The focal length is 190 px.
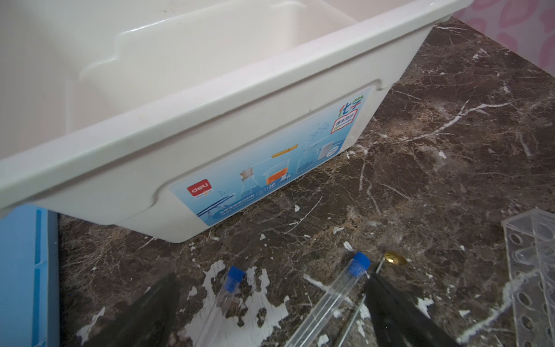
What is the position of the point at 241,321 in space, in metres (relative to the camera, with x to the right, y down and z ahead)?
(-0.028, 0.133, 0.185)

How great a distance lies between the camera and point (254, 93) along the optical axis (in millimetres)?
89

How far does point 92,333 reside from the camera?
0.607 feet

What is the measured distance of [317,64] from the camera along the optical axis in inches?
3.78

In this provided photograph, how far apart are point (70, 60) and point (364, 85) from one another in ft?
0.945

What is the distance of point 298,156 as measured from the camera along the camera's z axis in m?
0.196

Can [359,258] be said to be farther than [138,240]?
No

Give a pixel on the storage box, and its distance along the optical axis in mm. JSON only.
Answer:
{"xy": [210, 144], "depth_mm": 114}

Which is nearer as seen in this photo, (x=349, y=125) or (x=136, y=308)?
(x=136, y=308)

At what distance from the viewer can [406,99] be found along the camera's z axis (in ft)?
1.063

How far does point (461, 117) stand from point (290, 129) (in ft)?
1.057

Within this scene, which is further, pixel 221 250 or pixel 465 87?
pixel 465 87

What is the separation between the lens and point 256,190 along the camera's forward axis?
0.677 feet

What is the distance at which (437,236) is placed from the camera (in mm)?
216

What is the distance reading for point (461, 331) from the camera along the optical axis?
17.5 centimetres

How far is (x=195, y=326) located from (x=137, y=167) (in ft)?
0.537

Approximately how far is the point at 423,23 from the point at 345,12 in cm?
13.8

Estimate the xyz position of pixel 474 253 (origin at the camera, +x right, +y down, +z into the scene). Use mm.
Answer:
(217, 80, 206)

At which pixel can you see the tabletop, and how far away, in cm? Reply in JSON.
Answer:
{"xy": [450, 150], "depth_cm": 27.1}
